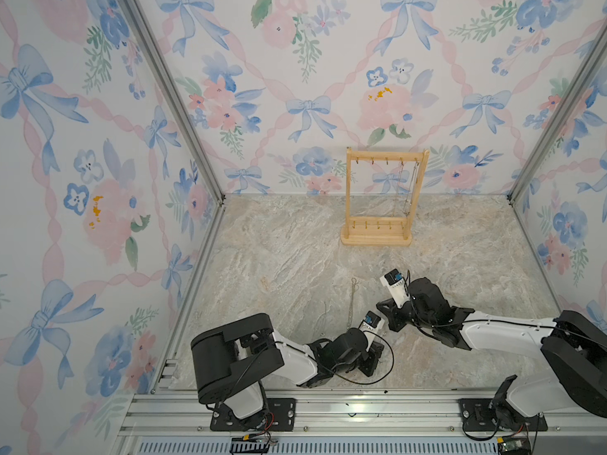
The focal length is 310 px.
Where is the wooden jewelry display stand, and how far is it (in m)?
(358, 230), 1.113 m
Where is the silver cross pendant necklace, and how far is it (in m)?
(399, 179), 1.243 m
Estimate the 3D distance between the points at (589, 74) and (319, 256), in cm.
95.8
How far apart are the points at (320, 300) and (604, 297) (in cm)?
78.3
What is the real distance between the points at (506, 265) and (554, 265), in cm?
16.7
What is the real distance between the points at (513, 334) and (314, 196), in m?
0.89
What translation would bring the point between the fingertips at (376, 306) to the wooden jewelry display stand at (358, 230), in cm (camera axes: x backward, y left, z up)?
-24.0, 4.4, 21.2
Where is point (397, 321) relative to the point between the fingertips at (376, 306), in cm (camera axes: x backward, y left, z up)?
9.8, -4.2, -1.3
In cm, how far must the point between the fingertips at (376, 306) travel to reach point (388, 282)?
11.9
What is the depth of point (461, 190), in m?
1.27
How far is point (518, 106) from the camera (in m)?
0.98
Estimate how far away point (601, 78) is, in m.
0.85
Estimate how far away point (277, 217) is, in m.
1.17
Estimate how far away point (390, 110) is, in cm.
99.3
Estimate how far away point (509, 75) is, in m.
0.90
